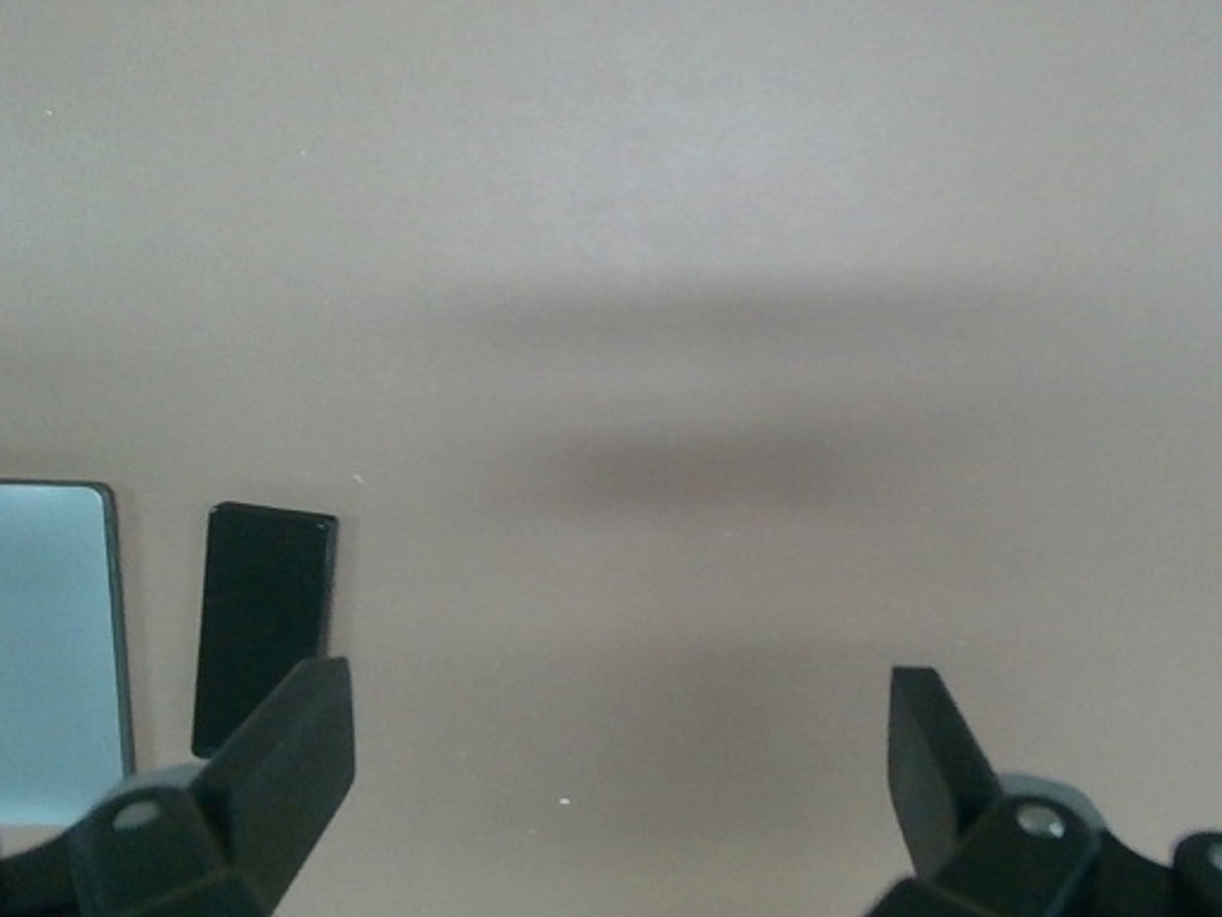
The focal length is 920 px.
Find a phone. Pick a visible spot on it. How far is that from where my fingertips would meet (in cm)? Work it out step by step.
Where the fingertips would meet: pixel (631, 686), depth ≈ 16.4 cm
Phone: pixel (261, 620), depth ≈ 52.9 cm
Forward = object depth - fingertip depth = 52.9 - 16.4 = 36.5 cm
Right of the fingertips ≈ -24.0 cm
Down from the fingertips ≈ 9.6 cm
Straight-line distance = √(forward² + right² + down²) = √(36.5² + (-24.0)² + 9.6²) = 44.7 cm
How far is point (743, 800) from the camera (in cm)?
55.7
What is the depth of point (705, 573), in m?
0.537
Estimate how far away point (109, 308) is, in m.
0.514
